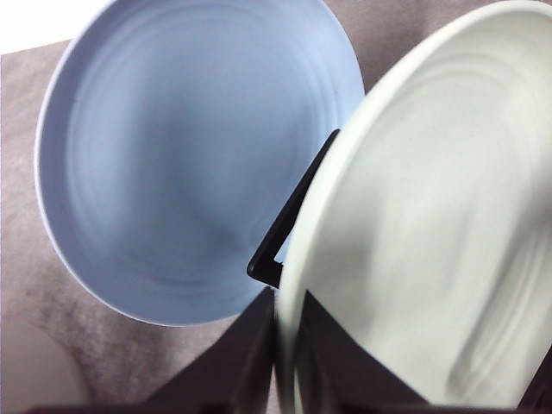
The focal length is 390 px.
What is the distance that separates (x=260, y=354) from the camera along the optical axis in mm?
86

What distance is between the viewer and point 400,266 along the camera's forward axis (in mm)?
151

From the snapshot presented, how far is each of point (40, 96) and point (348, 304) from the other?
57.3 cm

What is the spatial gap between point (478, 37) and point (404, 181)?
5.0 cm

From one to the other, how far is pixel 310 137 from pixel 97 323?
26.2 centimetres

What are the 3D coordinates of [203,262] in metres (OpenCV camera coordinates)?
(-0.051, 0.036, 0.249)

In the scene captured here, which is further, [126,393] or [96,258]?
[126,393]

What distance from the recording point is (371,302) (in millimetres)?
146

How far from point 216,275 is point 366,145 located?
162 mm

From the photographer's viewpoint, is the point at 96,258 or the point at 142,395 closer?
the point at 96,258

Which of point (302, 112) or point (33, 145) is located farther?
point (33, 145)

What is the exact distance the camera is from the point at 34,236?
1.454ft

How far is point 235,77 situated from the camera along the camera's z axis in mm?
224

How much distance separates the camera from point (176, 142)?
215 millimetres

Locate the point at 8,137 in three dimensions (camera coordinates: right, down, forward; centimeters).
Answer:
(-38.1, -9.5, 54.1)

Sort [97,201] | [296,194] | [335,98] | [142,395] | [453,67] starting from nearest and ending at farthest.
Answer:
[453,67] → [97,201] → [296,194] → [335,98] → [142,395]

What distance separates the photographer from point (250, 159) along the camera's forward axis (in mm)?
252

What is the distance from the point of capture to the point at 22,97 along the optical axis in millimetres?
560

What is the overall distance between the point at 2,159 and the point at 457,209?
0.59 m

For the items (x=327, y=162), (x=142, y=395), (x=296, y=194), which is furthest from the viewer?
(x=142, y=395)

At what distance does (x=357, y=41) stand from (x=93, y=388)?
0.38 metres

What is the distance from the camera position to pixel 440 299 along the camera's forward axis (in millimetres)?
169

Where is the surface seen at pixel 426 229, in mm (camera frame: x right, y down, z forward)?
(56, 9, 153)
